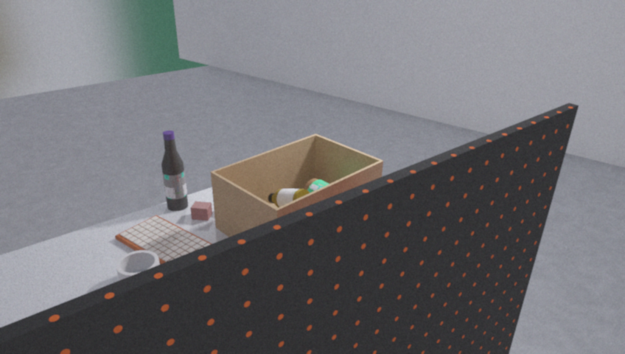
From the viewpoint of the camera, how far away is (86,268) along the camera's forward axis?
1138 millimetres

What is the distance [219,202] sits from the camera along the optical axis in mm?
1243

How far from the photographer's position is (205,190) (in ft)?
4.878

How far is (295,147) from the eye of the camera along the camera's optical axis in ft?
4.632

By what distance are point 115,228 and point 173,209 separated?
0.531ft

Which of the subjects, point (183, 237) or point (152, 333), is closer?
point (152, 333)

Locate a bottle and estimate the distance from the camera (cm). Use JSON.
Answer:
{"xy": [173, 175], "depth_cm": 132.3}

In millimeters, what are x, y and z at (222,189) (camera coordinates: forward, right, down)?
(1207, -225, 31)

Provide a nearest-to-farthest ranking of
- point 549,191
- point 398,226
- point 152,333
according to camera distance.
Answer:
point 152,333, point 398,226, point 549,191

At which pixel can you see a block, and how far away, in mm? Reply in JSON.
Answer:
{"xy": [201, 210], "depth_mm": 1319}

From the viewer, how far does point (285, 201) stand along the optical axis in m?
1.270

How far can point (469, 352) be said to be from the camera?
107.9cm

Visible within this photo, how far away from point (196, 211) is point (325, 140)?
0.427 meters

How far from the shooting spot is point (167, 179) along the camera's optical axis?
4.362 ft

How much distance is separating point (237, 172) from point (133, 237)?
12.31 inches

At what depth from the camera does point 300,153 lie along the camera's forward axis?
1436mm

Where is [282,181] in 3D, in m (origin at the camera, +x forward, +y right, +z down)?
(1.421, -0.088, 0.012)

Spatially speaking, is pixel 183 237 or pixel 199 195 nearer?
pixel 183 237

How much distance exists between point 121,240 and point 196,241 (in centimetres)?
19.6
